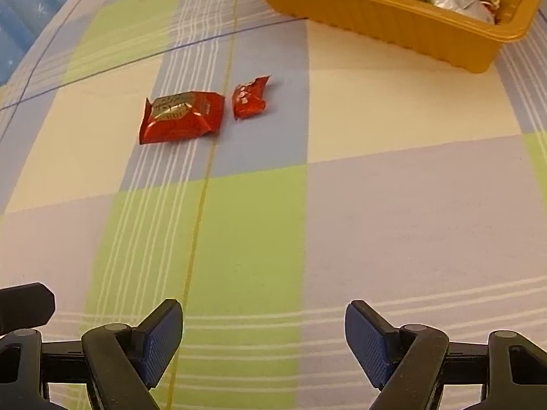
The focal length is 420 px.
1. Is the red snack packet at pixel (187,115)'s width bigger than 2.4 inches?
no
